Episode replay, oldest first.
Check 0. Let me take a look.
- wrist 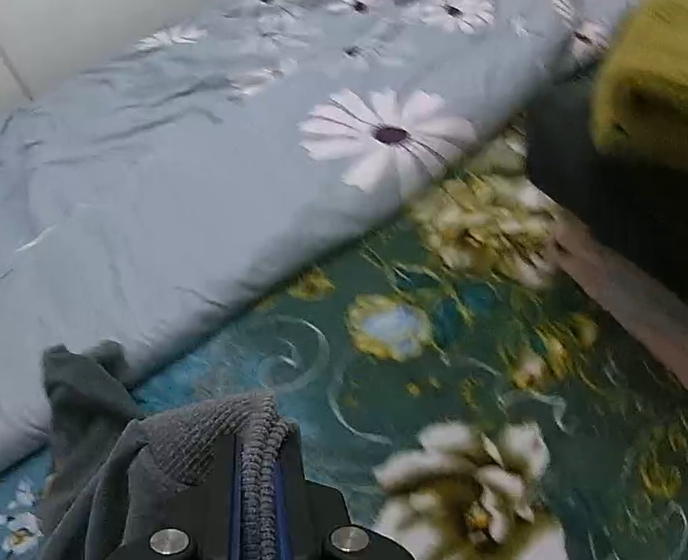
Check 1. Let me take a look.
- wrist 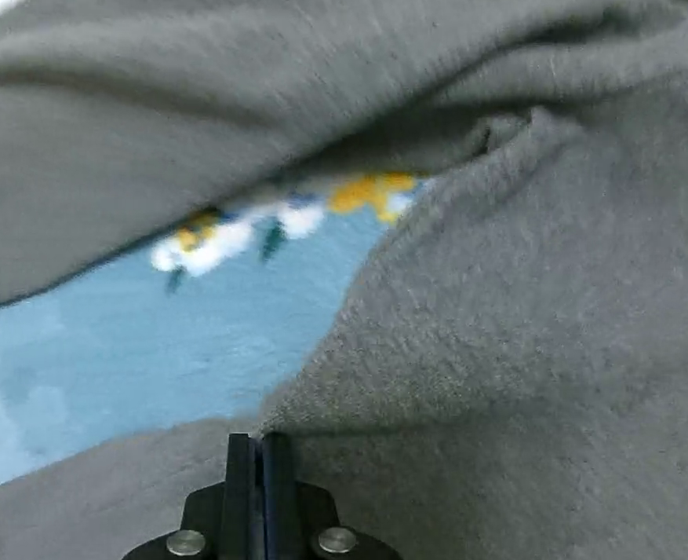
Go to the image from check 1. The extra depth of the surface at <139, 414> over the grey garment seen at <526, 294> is 5.9 cm.
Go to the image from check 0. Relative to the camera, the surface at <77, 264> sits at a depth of 56.5 cm.
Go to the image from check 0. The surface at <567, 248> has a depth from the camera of 44.9 cm.
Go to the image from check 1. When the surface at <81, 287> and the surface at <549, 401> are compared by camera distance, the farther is the surface at <81, 287>.
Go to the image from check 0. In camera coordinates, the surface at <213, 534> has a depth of 7.4 cm.
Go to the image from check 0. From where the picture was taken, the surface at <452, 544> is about 31.9 cm away.
